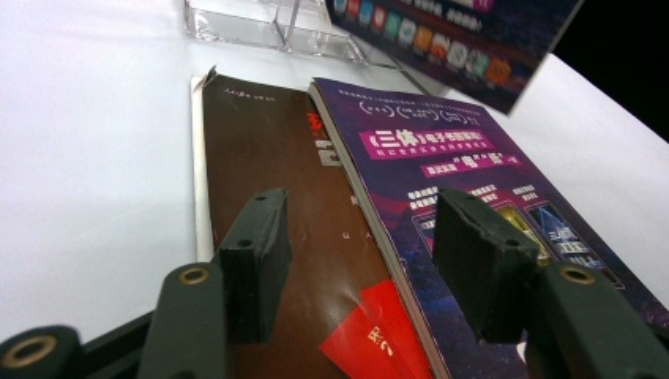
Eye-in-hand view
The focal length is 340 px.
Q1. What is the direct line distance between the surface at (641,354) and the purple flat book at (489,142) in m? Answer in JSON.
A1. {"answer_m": 0.257}

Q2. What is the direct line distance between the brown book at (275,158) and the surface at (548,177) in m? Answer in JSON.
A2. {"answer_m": 0.243}

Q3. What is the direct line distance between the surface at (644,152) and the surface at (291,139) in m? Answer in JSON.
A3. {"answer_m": 0.470}

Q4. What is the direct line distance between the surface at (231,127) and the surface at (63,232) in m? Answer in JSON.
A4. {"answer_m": 0.095}

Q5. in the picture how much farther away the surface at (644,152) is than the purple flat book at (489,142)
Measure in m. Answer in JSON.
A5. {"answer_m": 0.144}

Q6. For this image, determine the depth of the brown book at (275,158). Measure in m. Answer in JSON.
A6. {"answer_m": 0.192}

